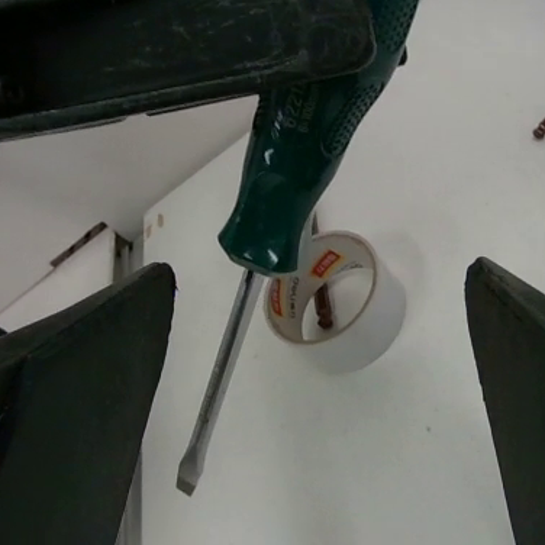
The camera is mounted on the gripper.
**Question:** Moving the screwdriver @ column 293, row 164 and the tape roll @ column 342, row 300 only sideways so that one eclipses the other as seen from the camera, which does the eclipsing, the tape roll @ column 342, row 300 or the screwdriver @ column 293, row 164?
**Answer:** the screwdriver

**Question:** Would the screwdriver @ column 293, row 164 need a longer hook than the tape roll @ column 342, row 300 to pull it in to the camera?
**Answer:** no

